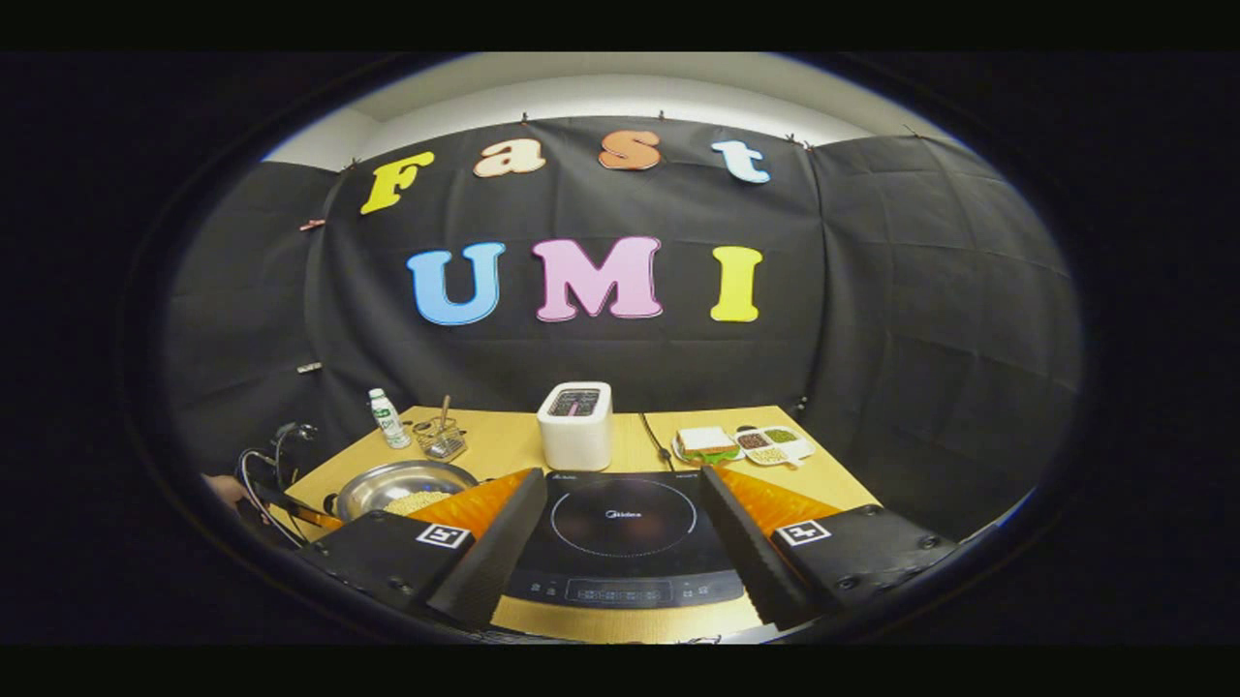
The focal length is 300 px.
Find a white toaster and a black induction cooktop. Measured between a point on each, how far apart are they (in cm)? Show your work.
White toaster: at (574, 412), depth ≈ 50.9 cm
Black induction cooktop: at (622, 550), depth ≈ 27.5 cm
Offset in the image plane ≈ 17.2 cm
Depth offset = 50.9 - 27.5 = 23.4 cm
Straight-line distance = √(offset in the image plane² + depth offset²) = √(17.2² + 23.4²) = 29.0 cm
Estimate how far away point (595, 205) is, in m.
0.636
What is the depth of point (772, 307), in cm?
74.9
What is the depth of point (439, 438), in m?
0.510
